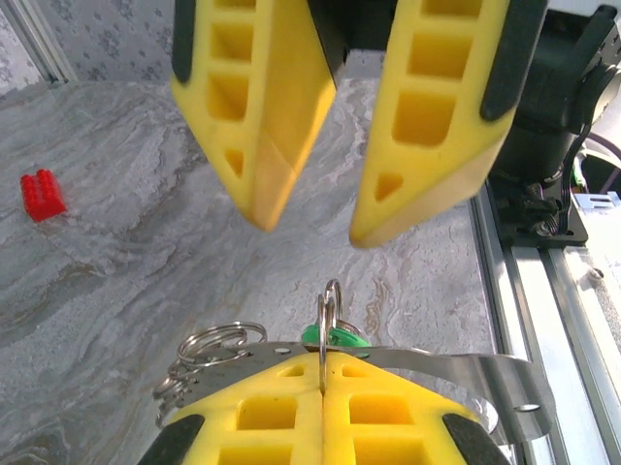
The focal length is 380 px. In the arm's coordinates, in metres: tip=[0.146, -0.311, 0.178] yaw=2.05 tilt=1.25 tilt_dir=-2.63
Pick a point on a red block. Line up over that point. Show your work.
Red block: at (44, 203)
Where the gripper would land: below the picture
Error right in the picture ≈ -0.300 m
Error up in the picture ≈ 0.258 m
Picture right, in the arm's axes = (cos(yaw), sin(yaw)) = (cos(2.05), sin(2.05)) = (-0.461, 0.887)
Picture up, in the arm's axes = (-sin(yaw), cos(yaw)) = (-0.887, -0.461)
Move = error right × picture right + error up × picture up = -0.300 × (-0.461, 0.887) + 0.258 × (-0.887, -0.461) = (-0.091, -0.385) m
Goal = tip + move = (0.146, -0.311) + (-0.091, -0.385) = (0.055, -0.696) m
Length of the move = √((-0.091)² + (-0.385)²) = 0.396 m
Lined up before the move (within 0.02 m)? 0.396 ≥ 0.02, so no
